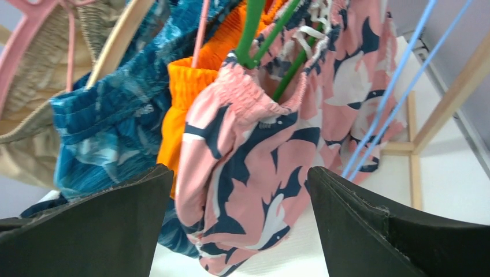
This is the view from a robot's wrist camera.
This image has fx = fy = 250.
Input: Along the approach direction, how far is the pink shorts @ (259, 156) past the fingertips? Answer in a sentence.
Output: In the pointing direction, the distance still to close between the jaws and the pink shorts @ (259, 156) is 6 centimetres.
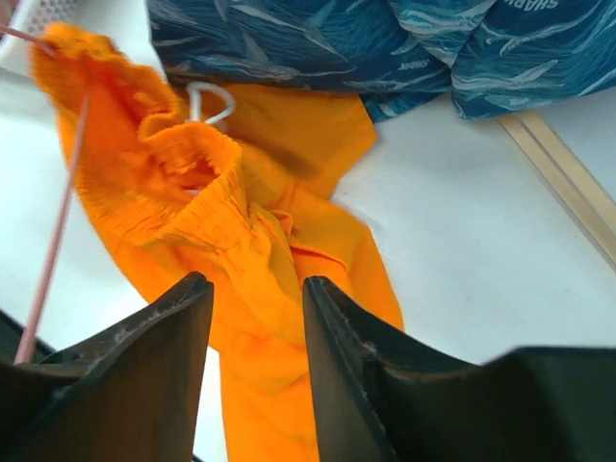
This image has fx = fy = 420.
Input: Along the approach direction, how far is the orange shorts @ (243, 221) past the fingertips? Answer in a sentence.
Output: In the pointing direction, the distance still to close between the jaws and the orange shorts @ (243, 221) is 12 centimetres.
